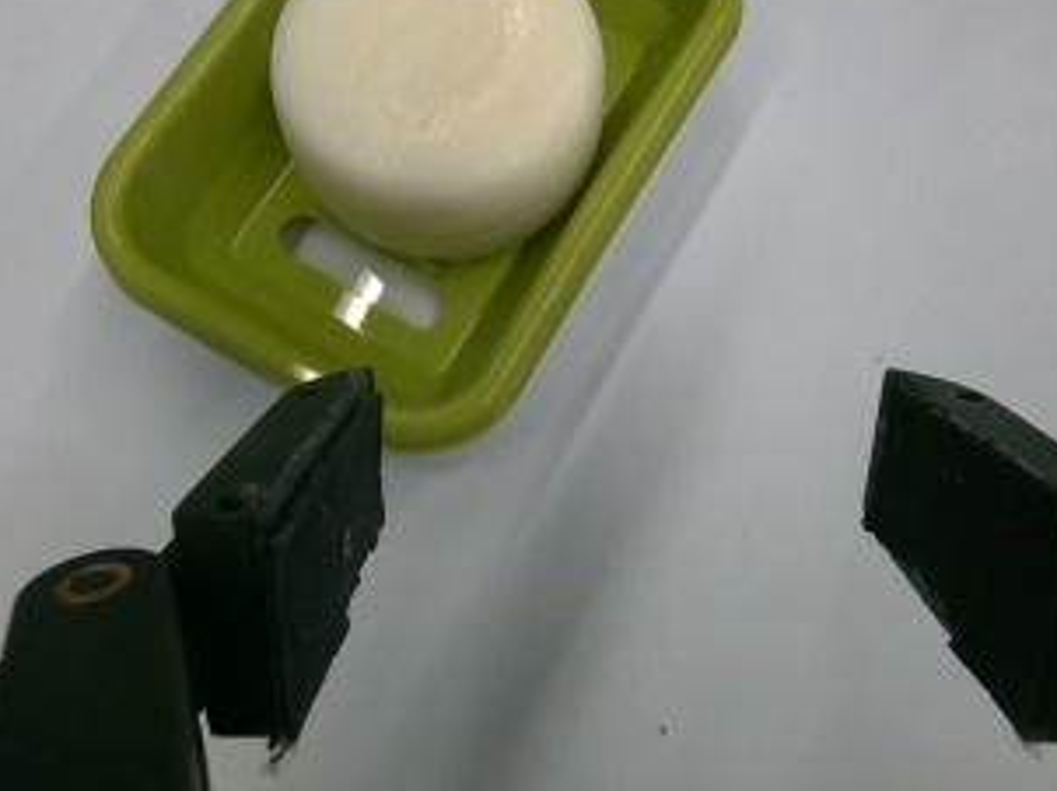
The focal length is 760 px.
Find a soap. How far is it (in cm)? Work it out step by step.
Position in the image: (435, 92)
Opposite edges: (274, 106), (607, 106)
Size in the image = 607 - 274 = 333 px
Physical size ≈ 6.4 cm
Distance = focal length × physical size / size in the image = 760 × 6.4 / 333 = 14.6 cm
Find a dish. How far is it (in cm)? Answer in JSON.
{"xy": [166, 229], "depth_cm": 16.1}
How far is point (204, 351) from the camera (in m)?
0.18
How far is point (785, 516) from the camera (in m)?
0.18
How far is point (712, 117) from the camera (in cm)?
19.5
